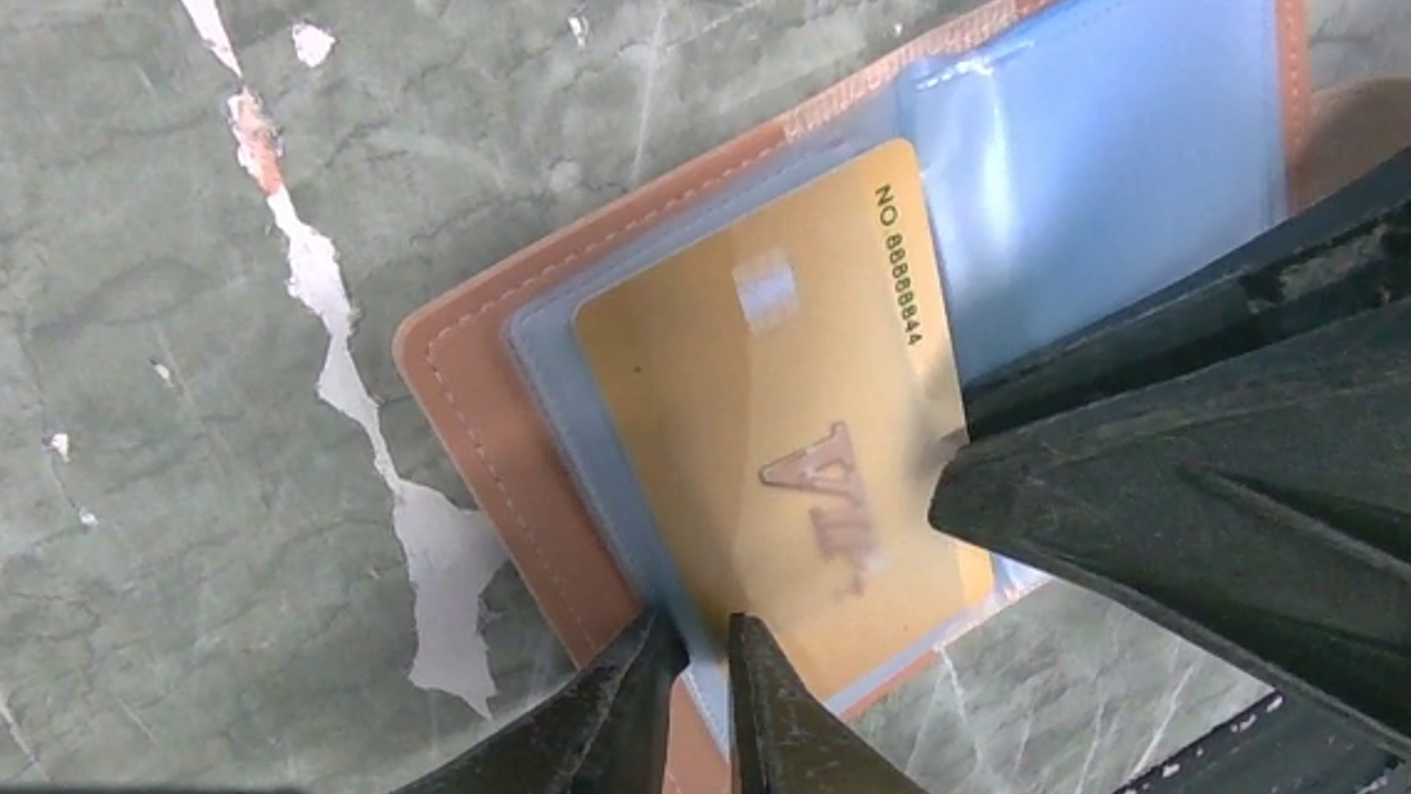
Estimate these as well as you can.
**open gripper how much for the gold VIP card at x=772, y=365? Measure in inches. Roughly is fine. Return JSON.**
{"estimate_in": 2}

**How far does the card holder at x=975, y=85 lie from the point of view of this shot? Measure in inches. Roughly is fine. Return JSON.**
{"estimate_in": 6}

